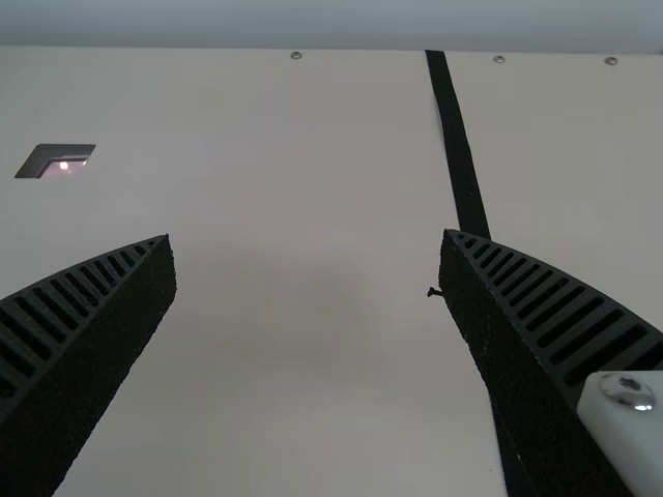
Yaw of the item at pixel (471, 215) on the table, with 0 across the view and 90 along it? 88°
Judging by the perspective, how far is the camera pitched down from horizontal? 53°
